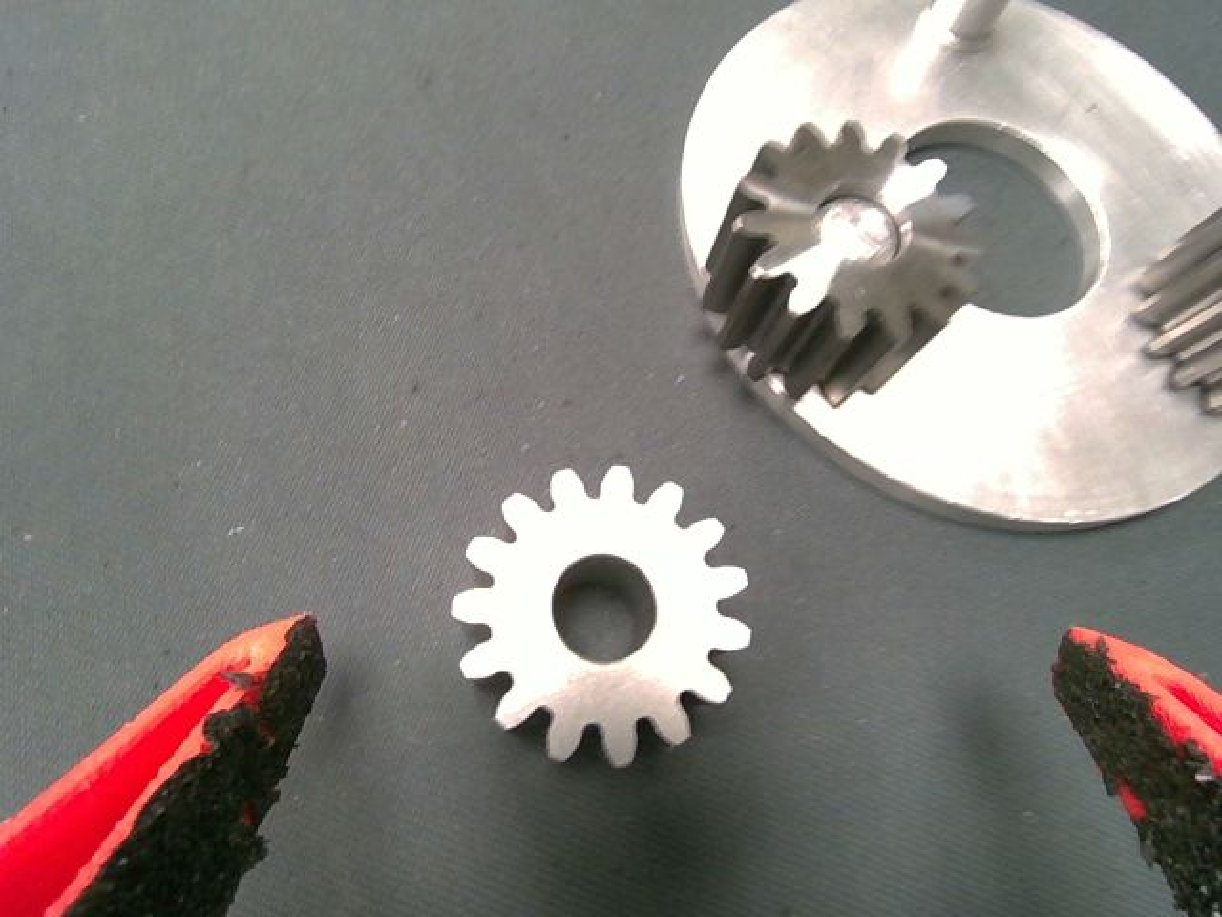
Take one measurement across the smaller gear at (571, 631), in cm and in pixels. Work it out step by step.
Actual span ≈ 3.7 cm
Endpoints: (475, 679), (706, 564)
Apparent span = √((706 − 475)² + (679 − 564)²) = 258 px
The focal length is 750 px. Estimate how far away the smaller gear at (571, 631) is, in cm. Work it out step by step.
Depth = focal length × actual span / apparent span = 750 × 3.7 / 258 = 10.8 cm
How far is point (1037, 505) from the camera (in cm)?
14.5
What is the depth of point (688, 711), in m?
0.13
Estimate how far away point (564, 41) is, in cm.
17.3
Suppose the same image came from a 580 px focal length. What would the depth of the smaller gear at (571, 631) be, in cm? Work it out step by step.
Depth = focal length × actual span / apparent span = 580 × 3.7 / 258 = 8.3 cm
